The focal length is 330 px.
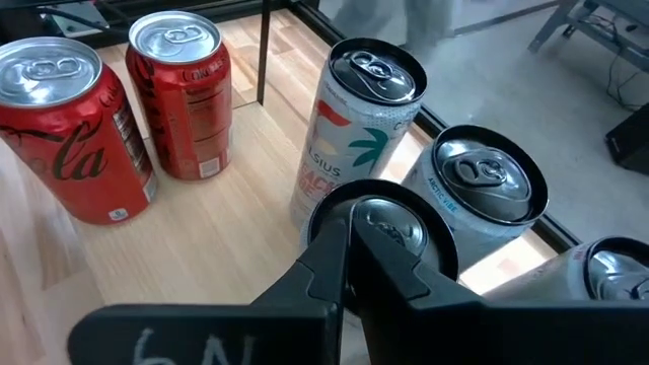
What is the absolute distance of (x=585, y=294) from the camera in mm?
121

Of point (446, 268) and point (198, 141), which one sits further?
point (198, 141)

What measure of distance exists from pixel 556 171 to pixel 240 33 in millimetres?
1856

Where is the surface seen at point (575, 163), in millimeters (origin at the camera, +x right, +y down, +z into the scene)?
(1402, -90, 1809)

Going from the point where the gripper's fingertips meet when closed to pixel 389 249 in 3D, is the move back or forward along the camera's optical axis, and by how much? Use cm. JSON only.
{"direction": "back", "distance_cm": 2.8}

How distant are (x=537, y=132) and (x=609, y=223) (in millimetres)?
602

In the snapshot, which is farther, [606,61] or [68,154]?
[606,61]

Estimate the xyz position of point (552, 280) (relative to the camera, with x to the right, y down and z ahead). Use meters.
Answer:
(0.093, 0.041, 0.133)

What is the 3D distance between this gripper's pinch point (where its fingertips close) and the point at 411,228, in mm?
26

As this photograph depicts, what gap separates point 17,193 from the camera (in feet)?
0.979

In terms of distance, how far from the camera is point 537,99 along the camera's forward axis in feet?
6.926

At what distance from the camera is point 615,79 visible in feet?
7.788

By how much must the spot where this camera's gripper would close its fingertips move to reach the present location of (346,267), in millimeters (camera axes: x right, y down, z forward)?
(-5, 3, -29)

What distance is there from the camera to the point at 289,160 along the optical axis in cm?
32.4

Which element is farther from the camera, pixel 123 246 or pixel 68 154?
pixel 123 246

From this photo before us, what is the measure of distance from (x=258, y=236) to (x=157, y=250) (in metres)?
0.076

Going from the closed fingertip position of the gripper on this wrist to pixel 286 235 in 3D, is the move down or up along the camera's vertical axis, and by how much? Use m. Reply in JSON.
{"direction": "down", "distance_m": 0.028}

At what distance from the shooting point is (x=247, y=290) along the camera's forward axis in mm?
246

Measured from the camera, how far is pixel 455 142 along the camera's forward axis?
154 millimetres

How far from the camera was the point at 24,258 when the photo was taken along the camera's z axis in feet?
0.883

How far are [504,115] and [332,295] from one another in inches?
87.01

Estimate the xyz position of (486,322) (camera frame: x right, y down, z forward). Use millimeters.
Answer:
(18, 15, 35)

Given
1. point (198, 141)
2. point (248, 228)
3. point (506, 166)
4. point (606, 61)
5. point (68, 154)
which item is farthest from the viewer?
point (606, 61)

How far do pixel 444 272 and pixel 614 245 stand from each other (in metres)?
0.080

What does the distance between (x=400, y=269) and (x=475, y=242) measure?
0.085m

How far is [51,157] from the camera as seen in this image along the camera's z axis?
17.6 cm

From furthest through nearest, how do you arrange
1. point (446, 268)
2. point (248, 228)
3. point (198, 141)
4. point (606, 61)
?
point (606, 61) → point (248, 228) → point (198, 141) → point (446, 268)
